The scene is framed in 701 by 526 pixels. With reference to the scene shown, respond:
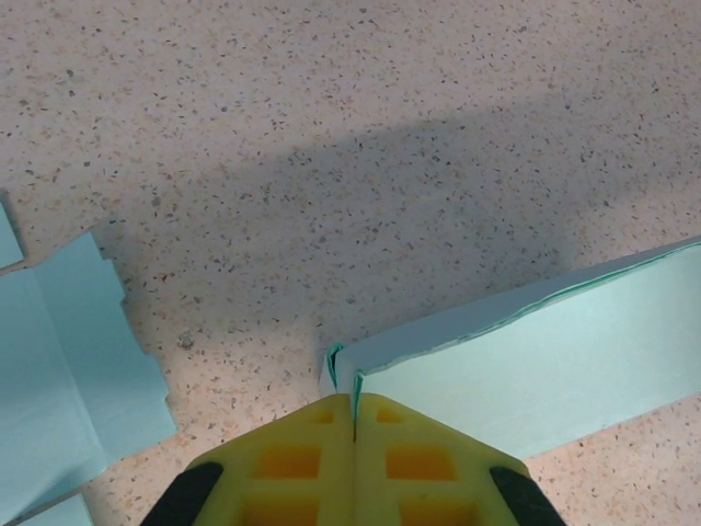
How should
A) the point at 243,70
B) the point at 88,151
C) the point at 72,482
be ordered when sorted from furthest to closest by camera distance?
the point at 243,70
the point at 88,151
the point at 72,482

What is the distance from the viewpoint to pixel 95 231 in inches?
8.07

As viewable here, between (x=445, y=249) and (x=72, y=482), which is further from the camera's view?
(x=445, y=249)

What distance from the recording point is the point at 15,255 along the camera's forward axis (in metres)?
0.194

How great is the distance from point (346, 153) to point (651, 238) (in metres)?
0.195

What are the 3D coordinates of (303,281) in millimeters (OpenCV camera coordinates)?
(-24, 9, 217)

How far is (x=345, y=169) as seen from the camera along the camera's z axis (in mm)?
236

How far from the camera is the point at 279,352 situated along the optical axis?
207 mm

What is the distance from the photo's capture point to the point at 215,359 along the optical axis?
201mm

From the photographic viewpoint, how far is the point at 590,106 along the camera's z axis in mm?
277

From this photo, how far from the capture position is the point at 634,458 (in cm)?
22.6

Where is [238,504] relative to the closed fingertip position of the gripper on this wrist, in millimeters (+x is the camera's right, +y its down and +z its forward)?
(-16, -2, -37)

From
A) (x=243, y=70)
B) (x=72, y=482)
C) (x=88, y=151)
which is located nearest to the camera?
(x=72, y=482)

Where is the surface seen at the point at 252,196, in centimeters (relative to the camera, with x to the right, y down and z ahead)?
(-5.1, -3.4, 22.3)

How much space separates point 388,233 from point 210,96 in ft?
0.401

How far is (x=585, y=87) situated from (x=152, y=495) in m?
0.340

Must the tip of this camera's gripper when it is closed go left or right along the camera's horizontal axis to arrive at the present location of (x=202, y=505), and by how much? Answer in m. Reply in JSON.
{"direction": "left", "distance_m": 0.020}

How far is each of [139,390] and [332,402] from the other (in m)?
0.131

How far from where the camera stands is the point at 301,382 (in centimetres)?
20.6

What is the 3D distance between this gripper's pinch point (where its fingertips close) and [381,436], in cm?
2.2

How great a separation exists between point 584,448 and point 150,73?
1.004 feet

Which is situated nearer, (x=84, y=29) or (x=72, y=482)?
(x=72, y=482)

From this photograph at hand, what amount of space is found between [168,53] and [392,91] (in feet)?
0.420

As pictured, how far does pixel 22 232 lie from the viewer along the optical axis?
0.199 m

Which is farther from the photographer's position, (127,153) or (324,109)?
(324,109)

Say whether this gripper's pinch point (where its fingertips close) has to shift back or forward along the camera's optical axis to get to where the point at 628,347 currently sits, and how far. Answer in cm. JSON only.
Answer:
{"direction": "forward", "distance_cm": 2.9}

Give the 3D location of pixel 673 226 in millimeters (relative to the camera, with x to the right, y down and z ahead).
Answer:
(204, -23, 266)
